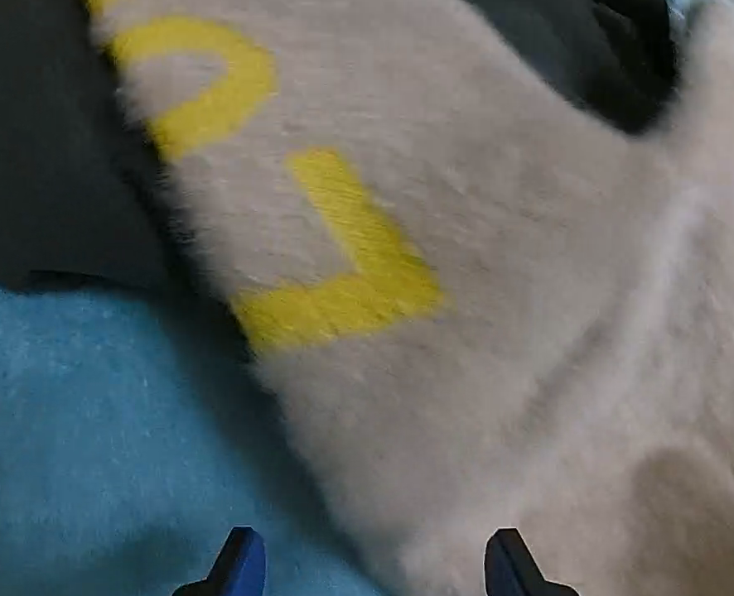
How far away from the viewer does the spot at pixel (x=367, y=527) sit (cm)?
approximately 14.5 centimeters
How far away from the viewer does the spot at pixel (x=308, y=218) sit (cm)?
approximately 13.8 centimeters
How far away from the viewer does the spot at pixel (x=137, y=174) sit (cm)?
approximately 13.6 centimeters
